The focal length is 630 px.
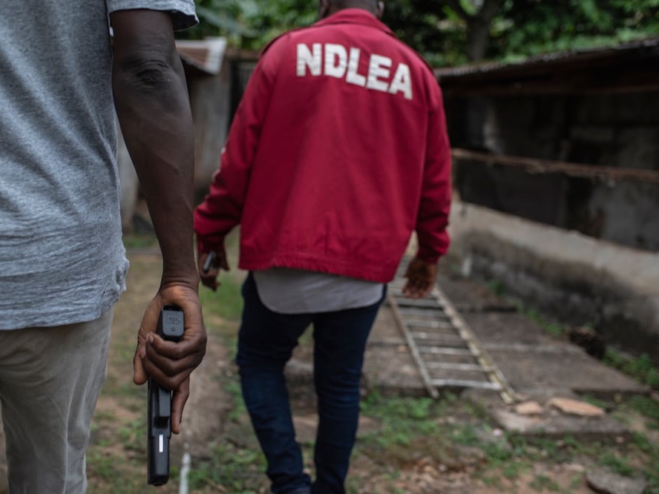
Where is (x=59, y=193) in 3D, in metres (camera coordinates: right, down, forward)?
(-0.47, -0.09, 1.10)

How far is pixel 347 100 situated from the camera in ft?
6.75

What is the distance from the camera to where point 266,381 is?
2247 mm

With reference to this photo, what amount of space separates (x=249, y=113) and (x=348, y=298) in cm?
70

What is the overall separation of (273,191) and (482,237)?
5386mm

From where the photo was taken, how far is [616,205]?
17.4 ft

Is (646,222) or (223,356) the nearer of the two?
(223,356)

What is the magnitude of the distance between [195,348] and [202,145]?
1003cm

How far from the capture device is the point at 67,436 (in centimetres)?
130

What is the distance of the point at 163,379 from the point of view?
1.17 metres

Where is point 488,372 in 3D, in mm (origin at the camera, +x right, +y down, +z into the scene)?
(1035, 818, 4134)

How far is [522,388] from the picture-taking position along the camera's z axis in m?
3.92

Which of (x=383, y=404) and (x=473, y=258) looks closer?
(x=383, y=404)

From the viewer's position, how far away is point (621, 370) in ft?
15.4

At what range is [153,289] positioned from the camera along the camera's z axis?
5821mm

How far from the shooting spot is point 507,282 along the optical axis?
6.62 metres

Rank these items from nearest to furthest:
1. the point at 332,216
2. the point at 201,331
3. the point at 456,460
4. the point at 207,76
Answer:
the point at 201,331
the point at 332,216
the point at 456,460
the point at 207,76

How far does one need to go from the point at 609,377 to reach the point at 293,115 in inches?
126

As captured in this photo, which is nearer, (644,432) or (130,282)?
(644,432)

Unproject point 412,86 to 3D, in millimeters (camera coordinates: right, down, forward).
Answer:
(283, -545, 2154)

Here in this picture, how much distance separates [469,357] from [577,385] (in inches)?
28.8

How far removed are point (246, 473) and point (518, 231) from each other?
4570 mm

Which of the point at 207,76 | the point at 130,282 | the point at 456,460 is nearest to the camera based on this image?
the point at 456,460
